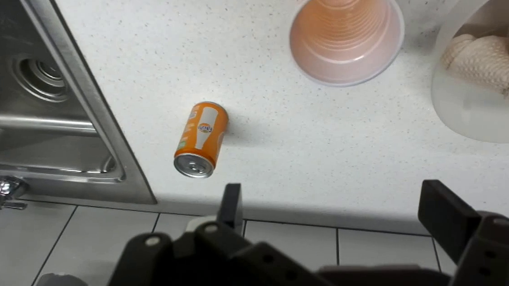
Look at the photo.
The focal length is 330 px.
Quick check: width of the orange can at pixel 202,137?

5.6 centimetres.

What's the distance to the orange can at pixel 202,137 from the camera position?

45.7 centimetres.

